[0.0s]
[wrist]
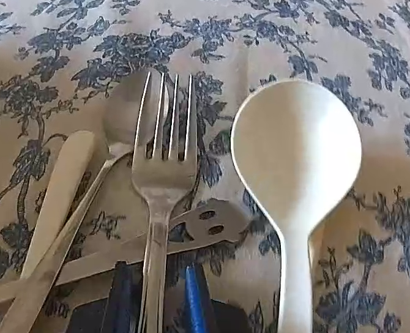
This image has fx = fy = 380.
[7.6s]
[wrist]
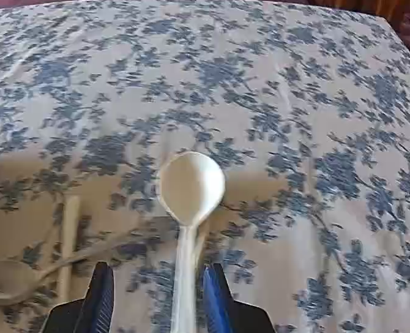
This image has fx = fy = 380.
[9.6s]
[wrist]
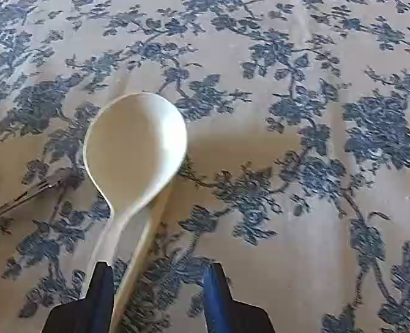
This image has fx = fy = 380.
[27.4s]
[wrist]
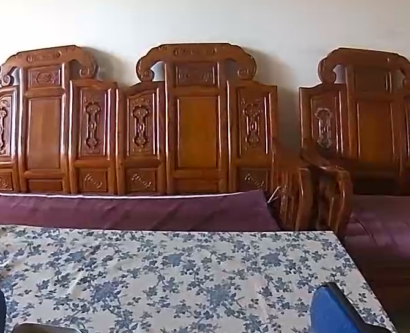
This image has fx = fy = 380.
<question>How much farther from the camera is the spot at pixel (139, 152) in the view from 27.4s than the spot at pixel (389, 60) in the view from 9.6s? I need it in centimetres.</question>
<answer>138.4</answer>
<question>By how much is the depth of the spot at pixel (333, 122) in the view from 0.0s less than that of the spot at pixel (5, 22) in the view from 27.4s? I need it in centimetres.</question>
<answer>146.2</answer>
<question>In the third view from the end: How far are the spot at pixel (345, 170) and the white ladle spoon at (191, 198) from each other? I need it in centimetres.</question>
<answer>16.0</answer>
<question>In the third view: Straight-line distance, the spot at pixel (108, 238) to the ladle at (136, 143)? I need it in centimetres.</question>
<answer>5.1</answer>
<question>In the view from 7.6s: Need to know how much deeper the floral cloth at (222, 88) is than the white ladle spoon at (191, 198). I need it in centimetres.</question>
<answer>13.7</answer>
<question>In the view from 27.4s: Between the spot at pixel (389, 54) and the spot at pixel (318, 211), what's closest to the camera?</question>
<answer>spot at pixel (318, 211)</answer>
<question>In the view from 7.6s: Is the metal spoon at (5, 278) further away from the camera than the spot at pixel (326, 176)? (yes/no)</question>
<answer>No.</answer>
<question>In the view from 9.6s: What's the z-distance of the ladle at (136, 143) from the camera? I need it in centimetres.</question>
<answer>19.3</answer>
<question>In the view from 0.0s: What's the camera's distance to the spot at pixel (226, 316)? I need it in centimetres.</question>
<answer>9.5</answer>
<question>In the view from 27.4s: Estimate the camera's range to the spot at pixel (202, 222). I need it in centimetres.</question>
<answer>133.1</answer>
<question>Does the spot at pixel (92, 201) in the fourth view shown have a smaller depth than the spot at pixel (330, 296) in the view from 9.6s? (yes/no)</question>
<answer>No.</answer>
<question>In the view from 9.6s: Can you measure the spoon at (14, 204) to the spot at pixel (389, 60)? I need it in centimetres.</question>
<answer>28.0</answer>
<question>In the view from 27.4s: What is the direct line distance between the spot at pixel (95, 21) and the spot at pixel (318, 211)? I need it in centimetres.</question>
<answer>128.5</answer>
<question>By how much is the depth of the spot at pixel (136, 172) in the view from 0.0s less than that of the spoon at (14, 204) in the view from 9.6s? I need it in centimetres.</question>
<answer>3.8</answer>
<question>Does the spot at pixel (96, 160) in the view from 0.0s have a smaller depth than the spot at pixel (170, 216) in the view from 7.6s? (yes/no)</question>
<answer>Yes.</answer>
